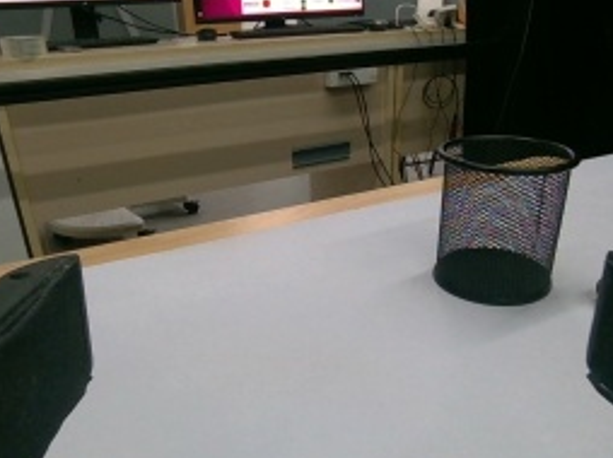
**Question:** Guess the length of the cup. Give it in metres. Reply in plain English.
**Answer:** 0.125 m.

